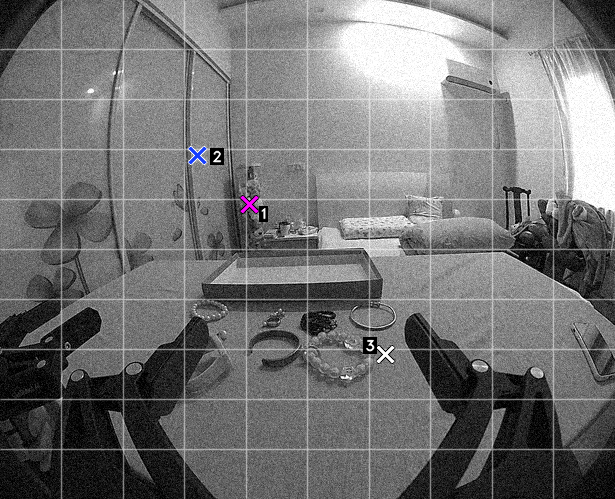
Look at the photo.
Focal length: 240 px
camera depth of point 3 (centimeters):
25.1
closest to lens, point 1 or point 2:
point 2
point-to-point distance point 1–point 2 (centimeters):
74.1
